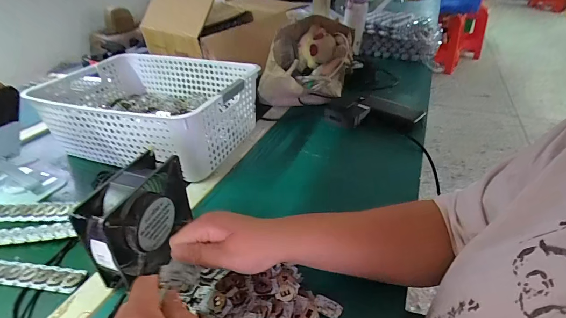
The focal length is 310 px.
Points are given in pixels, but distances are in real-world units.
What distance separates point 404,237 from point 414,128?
1.270 feet

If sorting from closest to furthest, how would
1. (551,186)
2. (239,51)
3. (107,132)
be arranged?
1. (551,186)
2. (107,132)
3. (239,51)

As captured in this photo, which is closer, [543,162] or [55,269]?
[543,162]

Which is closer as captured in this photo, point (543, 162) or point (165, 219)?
point (543, 162)

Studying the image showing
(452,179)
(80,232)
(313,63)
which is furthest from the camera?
(452,179)

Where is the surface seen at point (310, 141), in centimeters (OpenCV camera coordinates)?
(5.5, -3.6, 61.4)

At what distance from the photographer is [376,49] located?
1.124 meters

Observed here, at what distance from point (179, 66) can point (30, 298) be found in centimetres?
50.7

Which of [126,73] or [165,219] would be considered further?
[126,73]

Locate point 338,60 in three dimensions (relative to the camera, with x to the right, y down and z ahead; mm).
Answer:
(118, -209, 662)

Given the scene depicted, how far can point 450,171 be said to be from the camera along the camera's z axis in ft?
5.911

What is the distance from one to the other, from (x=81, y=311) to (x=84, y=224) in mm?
110

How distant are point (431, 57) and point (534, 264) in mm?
1000

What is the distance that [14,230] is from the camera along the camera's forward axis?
42.9 cm

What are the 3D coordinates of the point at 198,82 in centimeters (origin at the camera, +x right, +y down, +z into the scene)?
(-19.1, -17.1, 70.0)

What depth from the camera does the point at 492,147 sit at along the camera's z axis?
2.033 metres

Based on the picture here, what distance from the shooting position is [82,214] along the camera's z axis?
0.964ft

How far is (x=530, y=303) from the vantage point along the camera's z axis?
0.197 m

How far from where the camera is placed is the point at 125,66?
0.733 m

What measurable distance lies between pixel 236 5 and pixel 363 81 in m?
0.437

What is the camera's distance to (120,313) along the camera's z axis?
0.691 feet

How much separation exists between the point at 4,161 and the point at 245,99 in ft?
1.353

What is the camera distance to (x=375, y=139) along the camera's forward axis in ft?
2.100
